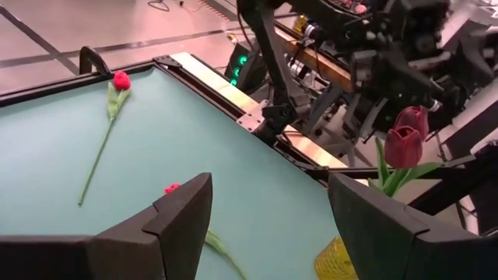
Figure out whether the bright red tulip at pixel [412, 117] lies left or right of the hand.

right

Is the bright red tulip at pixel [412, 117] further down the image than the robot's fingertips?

no

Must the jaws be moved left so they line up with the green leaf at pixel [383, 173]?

no

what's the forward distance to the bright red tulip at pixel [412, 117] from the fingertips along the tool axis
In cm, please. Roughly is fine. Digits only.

17

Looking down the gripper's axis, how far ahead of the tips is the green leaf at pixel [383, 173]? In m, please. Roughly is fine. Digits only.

0.19

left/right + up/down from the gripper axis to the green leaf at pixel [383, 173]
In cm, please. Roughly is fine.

16 to the right, then 9 down

